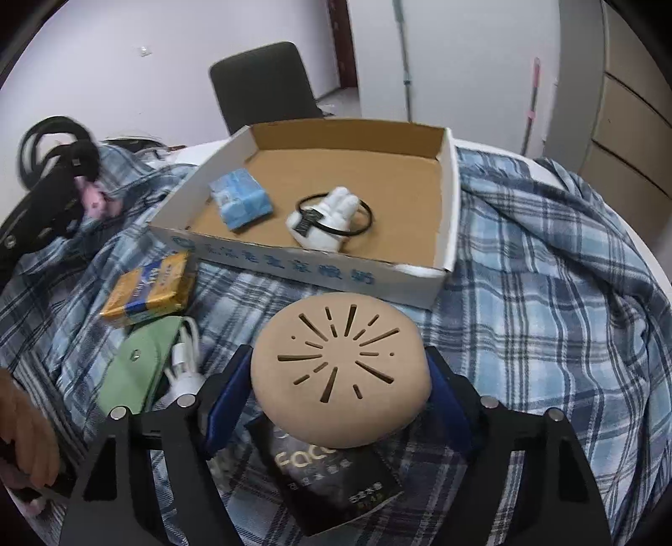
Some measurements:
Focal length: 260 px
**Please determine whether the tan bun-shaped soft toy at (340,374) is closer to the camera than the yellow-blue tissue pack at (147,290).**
yes

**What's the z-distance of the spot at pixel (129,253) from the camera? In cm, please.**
approximately 20.6 centimeters

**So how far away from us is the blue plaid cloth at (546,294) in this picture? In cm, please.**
approximately 13.9 centimeters

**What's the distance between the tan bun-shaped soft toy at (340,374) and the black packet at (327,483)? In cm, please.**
approximately 5.0 centimeters

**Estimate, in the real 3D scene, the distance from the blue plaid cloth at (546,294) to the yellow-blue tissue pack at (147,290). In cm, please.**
approximately 29.4 centimeters

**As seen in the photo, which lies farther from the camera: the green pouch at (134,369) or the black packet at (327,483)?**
the green pouch

